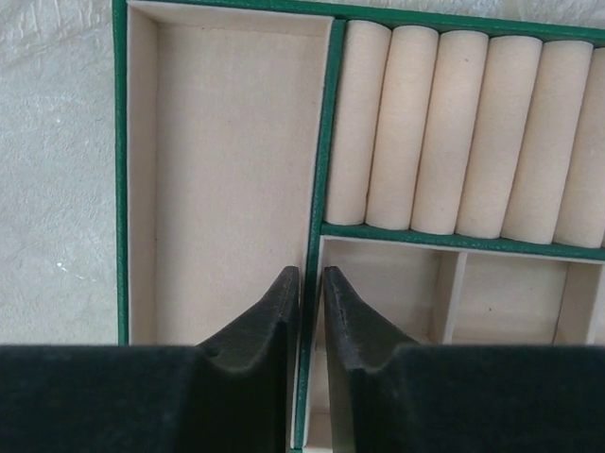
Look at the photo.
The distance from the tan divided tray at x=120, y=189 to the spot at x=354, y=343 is 3.7 inches.
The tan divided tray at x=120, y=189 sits 5.3 inches from the camera.
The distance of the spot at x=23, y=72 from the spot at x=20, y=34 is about 0.5 inches.
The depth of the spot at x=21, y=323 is 6.8 inches.
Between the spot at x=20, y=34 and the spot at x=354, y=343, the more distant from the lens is the spot at x=20, y=34.
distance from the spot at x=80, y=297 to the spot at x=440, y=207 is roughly 5.7 inches
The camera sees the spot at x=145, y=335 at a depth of 6.1 inches.
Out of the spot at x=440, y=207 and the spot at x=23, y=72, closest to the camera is the spot at x=440, y=207.
